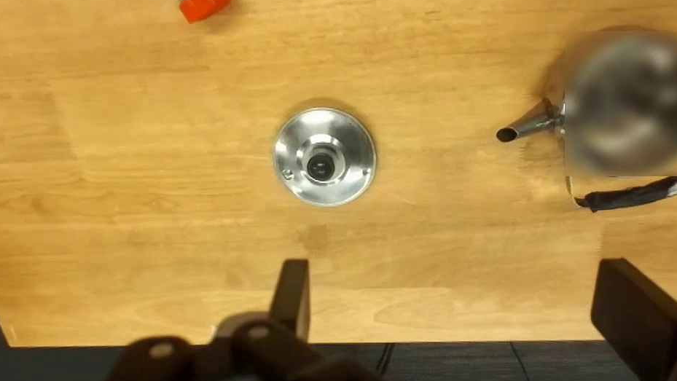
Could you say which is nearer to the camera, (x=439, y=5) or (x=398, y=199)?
(x=439, y=5)

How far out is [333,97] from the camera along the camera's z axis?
0.483 m

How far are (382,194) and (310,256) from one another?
103mm

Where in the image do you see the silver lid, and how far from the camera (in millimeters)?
[344,146], 483 millimeters

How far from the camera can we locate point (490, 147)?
0.486 m

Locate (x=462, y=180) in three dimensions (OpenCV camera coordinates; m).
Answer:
(0.117, -0.009, 0.501)

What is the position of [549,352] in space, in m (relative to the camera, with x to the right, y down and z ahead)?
(0.617, 0.472, 1.513)

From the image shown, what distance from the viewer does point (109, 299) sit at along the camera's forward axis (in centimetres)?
59.9

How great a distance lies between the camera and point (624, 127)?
1.425ft

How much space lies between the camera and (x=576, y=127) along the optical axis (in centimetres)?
40.1

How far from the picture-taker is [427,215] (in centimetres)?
52.0

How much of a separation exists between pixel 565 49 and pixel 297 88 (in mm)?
230

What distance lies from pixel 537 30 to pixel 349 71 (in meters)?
0.160

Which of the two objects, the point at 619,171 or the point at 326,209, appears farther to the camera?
the point at 326,209

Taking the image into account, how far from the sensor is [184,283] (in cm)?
58.1

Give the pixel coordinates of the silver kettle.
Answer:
(640, 103)

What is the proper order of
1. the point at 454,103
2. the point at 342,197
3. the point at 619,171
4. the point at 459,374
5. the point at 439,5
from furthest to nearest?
the point at 459,374, the point at 342,197, the point at 454,103, the point at 439,5, the point at 619,171

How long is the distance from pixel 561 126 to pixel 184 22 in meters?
0.322

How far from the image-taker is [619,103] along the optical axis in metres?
0.431
